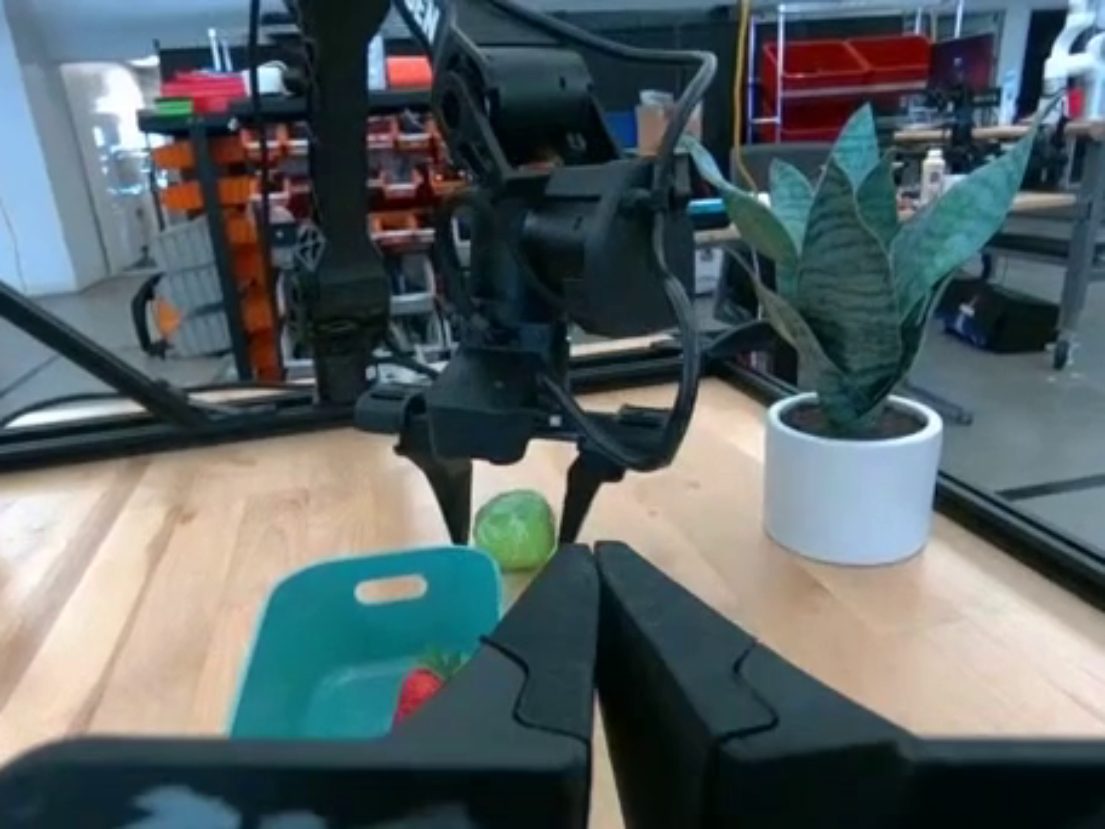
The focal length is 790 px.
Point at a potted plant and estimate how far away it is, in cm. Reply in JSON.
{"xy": [854, 316], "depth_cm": 39.5}
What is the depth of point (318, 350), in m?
0.69
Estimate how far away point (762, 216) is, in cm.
40.4
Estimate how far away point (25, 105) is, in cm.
439.6
